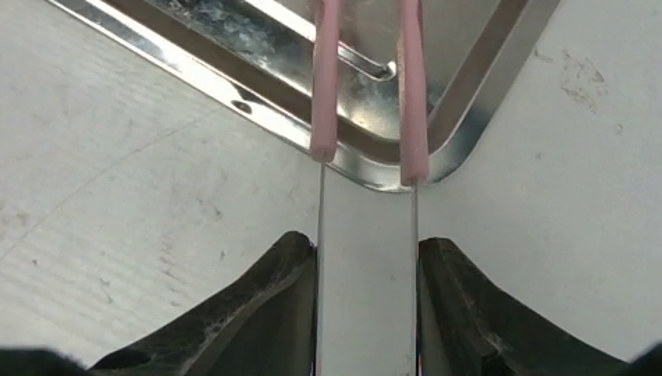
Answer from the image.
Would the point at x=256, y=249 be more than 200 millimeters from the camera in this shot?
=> yep
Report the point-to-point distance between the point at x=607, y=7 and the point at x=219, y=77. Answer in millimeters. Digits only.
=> 169
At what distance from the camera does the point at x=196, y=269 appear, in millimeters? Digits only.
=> 248
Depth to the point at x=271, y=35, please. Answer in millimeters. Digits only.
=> 244
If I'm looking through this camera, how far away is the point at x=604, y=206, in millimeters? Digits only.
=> 258
